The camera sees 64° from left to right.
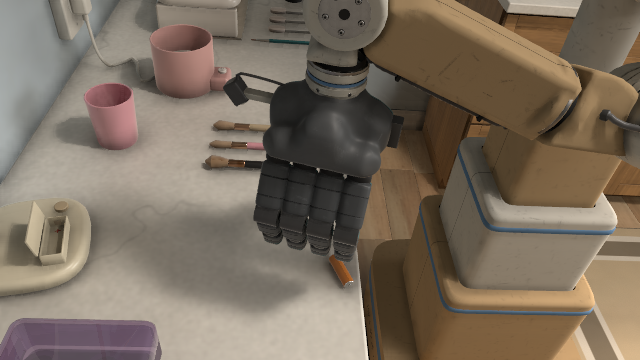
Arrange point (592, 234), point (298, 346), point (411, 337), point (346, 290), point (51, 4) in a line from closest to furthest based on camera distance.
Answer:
point (298, 346)
point (346, 290)
point (51, 4)
point (592, 234)
point (411, 337)

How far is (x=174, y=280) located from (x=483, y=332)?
760mm

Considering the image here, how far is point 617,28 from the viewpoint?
78.1 cm

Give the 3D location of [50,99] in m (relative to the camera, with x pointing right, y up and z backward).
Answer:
(-0.474, 0.141, -0.899)

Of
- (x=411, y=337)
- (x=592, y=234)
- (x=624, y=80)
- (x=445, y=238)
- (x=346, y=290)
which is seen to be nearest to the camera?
(x=624, y=80)

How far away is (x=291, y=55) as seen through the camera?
110.0cm

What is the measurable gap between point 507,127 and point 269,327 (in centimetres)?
34.9

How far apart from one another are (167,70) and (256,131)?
0.194 m

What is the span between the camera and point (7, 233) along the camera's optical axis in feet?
2.137

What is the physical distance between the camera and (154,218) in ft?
2.361

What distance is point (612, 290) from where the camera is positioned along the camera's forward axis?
1.708 meters

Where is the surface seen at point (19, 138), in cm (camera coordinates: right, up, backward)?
(-47.0, 6.5, -79.9)

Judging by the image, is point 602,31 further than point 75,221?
Yes

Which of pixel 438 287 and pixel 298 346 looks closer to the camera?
pixel 298 346

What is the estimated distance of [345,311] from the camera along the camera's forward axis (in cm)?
63.1

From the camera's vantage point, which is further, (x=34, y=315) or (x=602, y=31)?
(x=602, y=31)

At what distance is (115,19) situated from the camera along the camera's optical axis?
115.8 cm

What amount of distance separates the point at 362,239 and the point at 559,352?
715 mm

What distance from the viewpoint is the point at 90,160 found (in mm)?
799

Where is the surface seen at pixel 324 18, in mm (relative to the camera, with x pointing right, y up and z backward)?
(4, 132, -419)

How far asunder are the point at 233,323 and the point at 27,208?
32.8 cm

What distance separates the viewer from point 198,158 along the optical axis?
2.701 feet

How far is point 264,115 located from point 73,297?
45.0cm
